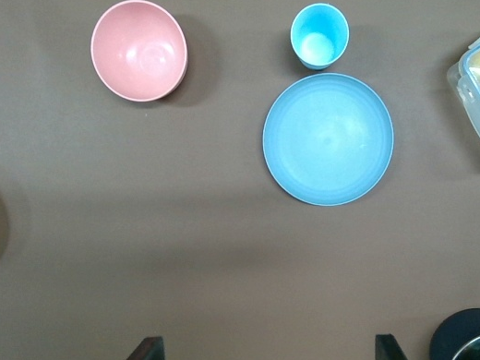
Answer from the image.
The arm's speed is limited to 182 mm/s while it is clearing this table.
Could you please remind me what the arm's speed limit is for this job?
The arm's speed limit is 182 mm/s.

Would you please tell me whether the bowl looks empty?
Yes, the bowl looks empty.

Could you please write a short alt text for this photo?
A few pieces of colourful tableware rest on a plain brownish-grey surface, seen from above.

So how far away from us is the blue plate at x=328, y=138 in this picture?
56.4cm

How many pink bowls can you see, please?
There is one pink bowl.

